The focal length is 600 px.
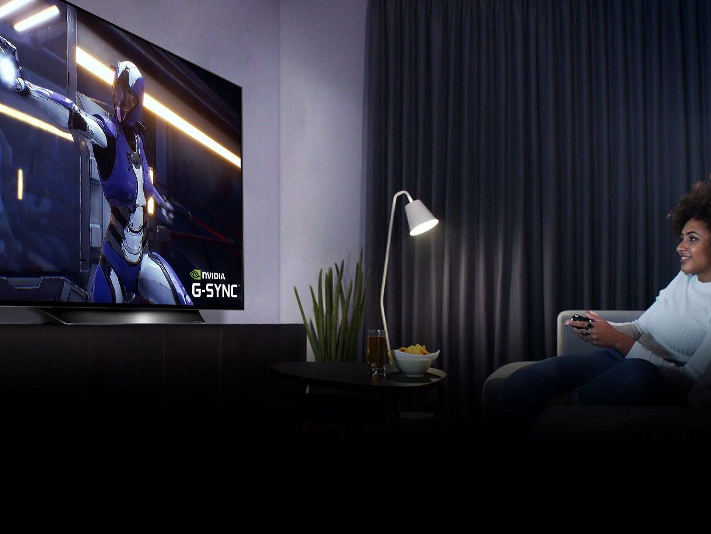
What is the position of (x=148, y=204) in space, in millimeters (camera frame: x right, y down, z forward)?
(-827, -247, 2422)

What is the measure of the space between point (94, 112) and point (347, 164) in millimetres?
1851

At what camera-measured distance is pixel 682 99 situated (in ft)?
11.0

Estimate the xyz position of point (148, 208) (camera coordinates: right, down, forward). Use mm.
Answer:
(-827, -231, 2422)

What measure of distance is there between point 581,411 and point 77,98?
1.91 meters

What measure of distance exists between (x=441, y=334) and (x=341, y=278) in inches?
27.1

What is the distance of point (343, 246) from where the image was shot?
3.77 m

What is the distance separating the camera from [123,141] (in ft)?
7.63

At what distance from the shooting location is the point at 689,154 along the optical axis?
3.33m

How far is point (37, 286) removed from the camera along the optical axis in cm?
196

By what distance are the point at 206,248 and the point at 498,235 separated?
169 cm

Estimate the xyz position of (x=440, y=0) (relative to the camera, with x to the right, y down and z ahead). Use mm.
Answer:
(522, -1628, 3691)

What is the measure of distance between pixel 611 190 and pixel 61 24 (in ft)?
9.22

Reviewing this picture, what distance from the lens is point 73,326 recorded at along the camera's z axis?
1.82 meters

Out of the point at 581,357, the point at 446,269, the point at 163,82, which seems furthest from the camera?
the point at 446,269

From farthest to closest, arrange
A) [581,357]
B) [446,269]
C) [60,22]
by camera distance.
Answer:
[446,269]
[60,22]
[581,357]

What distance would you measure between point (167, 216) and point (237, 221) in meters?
0.50

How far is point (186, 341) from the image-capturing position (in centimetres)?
221

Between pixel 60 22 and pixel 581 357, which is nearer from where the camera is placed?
pixel 581 357

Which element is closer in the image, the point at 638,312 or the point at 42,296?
the point at 42,296

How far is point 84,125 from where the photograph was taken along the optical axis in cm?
214

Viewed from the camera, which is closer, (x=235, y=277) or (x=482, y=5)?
(x=235, y=277)

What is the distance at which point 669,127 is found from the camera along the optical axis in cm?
336
